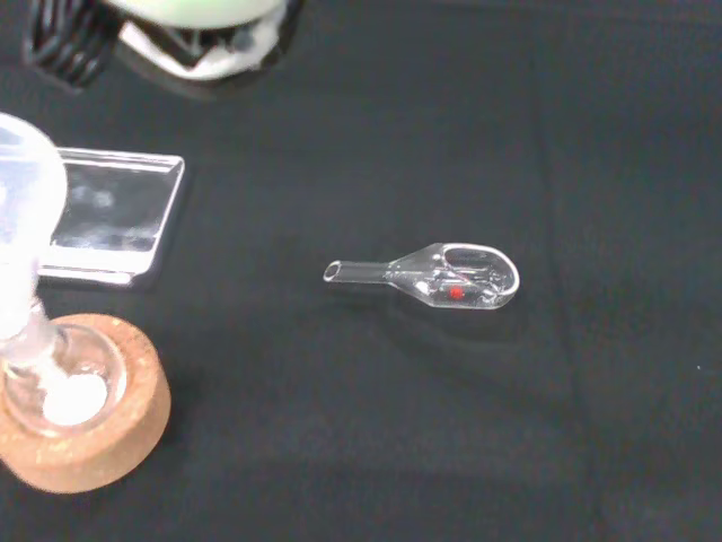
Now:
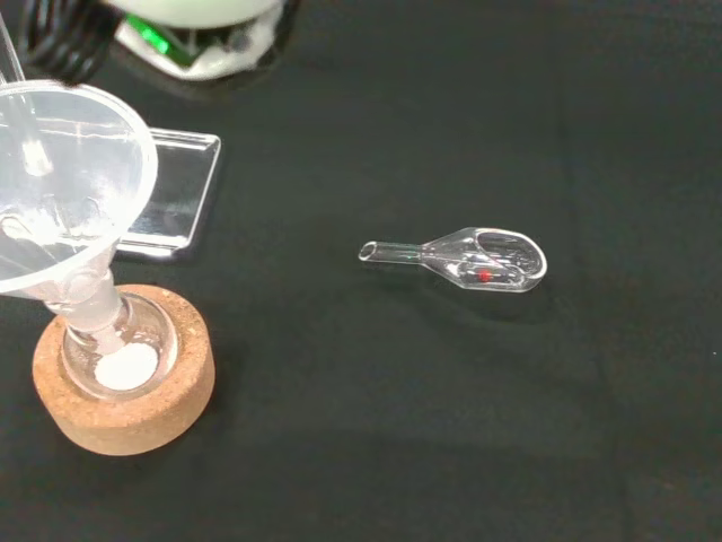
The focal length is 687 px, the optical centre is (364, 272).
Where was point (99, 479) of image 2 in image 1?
[47, 519]
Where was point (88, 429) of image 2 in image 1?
[31, 467]
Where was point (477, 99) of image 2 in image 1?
[451, 111]
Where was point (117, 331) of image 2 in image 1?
[58, 364]
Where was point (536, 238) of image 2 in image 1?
[509, 252]
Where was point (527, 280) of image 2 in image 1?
[499, 296]
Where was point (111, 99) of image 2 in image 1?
[24, 125]
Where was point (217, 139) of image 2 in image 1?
[180, 160]
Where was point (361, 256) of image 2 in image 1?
[326, 277]
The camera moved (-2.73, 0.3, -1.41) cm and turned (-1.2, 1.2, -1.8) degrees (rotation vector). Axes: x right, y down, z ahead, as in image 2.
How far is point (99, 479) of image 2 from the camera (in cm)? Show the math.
In image 1: (47, 519)
Lens distortion: small
With the camera's turn undone = (47, 519) rotated by (1.2, -1.2, 1.8) degrees = (24, 495)
Disparity in x = 24 − 99 = -75 px
Pixels from centre = 24 − 364 = -340 px
Depth = (focal length × move right − pixels from centre × move ahead) / disparity = (687 × (-2.73) − (-340) × (-1.41)) / (-75) = (-1875.51 − 479.4) / (-75) = -2354.91 / (-75) = 31.4 cm
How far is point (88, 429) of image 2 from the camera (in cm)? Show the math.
In image 1: (31, 467)
Lens distortion: small
With the camera's turn undone = (31, 467) rotated by (1.2, -1.2, 1.8) degrees = (9, 443)
Disparity in x = 9 − 88 = -79 px
Pixels from centre = 9 − 364 = -355 px
Depth = (focal length × move right − pixels from centre × move ahead) / disparity = (687 × (-2.73) − (-355) × (-1.41)) / (-79) = (-1875.51 − 500.55) / (-79) = -2376.06 / (-79) = 30.1 cm
